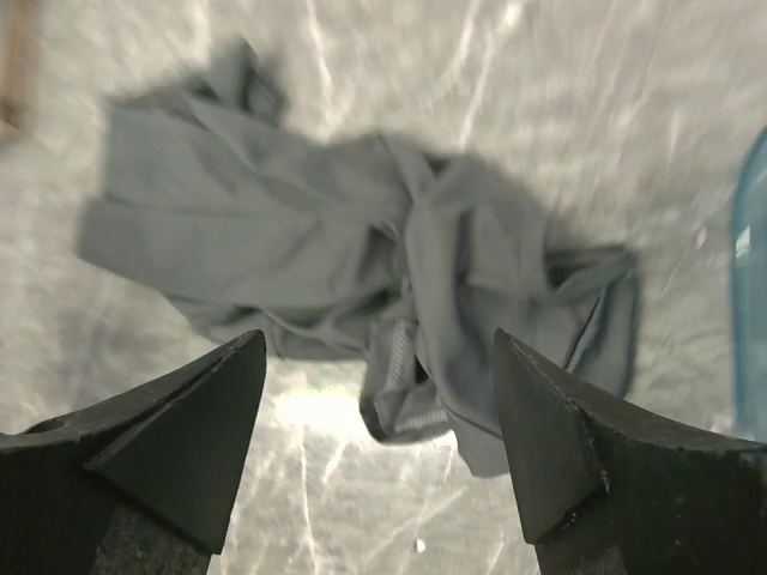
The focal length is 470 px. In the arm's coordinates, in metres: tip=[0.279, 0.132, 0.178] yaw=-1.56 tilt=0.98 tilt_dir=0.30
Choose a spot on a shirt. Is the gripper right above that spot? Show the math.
Shirt: at (360, 252)
Going straight down, the gripper lands at: (474, 326)
Offset right in the image: about -0.070 m
Offset up in the image: about 0.046 m
Image right, in the arm's axes = (cos(yaw), sin(yaw)) = (cos(-1.56), sin(-1.56)) = (0.011, -1.000)
Image up, in the arm's axes = (-sin(yaw), cos(yaw)) = (1.000, 0.011)
Move = offset right * image right + offset up * image up = -0.070 * (0.011, -1.000) + 0.046 * (1.000, 0.011) = (0.045, 0.071) m
Target = tip + move = (0.279, 0.132) + (0.045, 0.071) = (0.324, 0.203) m
Length of the move = sqrt(0.045^2 + 0.071^2) = 0.084 m
Lined up (within 0.02 m)? 0.084 >= 0.02, so no
